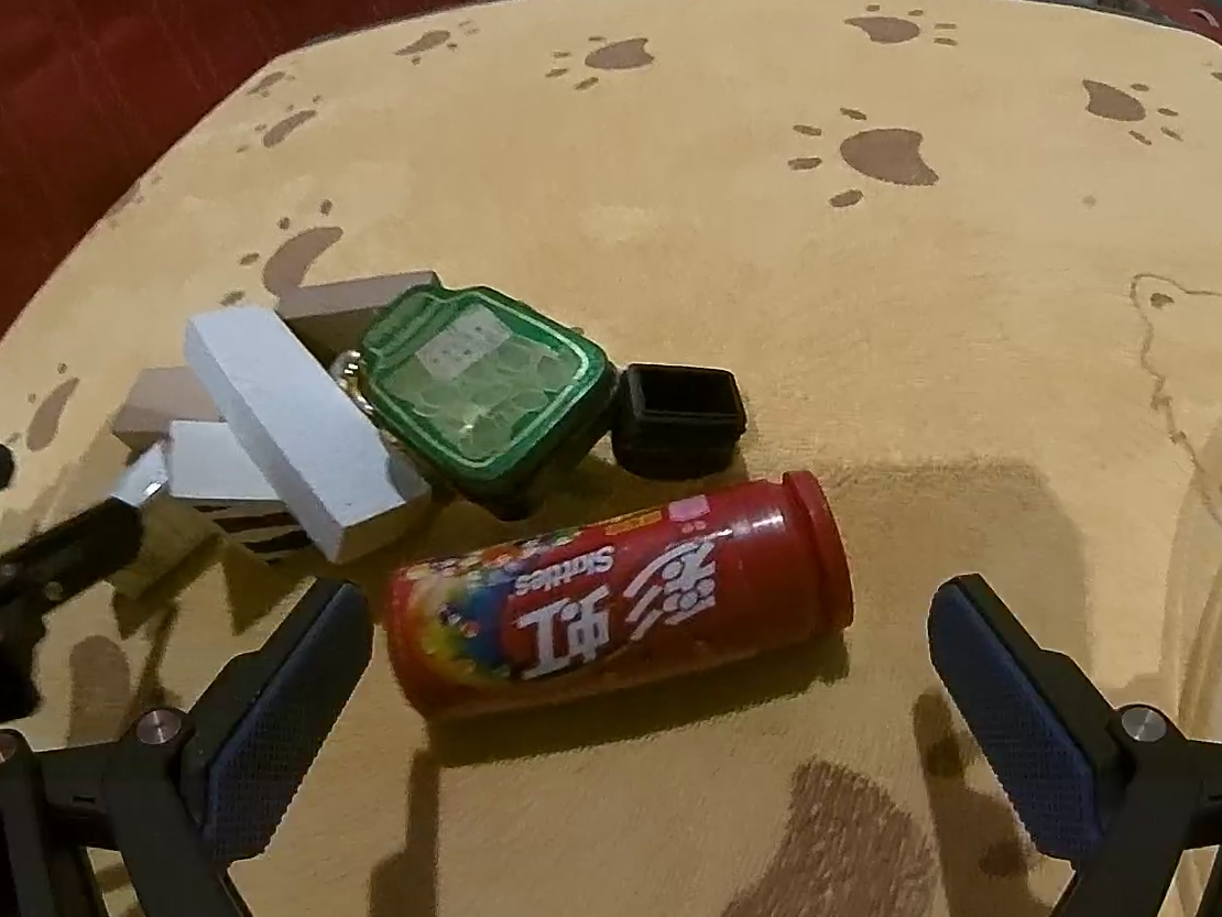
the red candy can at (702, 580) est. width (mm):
32
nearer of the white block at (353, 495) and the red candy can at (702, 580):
red candy can
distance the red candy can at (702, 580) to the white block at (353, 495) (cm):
8.7
